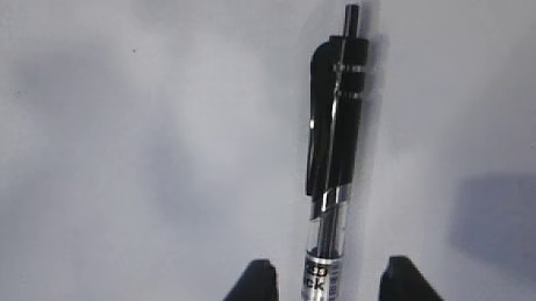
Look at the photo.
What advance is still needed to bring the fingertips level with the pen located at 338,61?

5.8 centimeters

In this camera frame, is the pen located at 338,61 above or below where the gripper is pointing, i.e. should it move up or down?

Up

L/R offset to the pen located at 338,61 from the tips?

Right 0.6 centimeters

